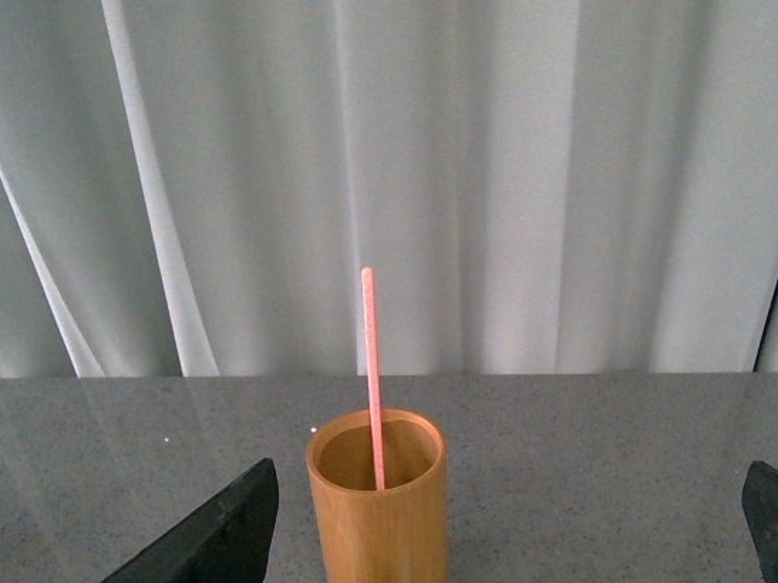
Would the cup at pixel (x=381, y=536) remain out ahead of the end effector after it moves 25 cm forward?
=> no
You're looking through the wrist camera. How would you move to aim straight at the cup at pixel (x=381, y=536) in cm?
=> left by 4.9 cm and down by 18.4 cm
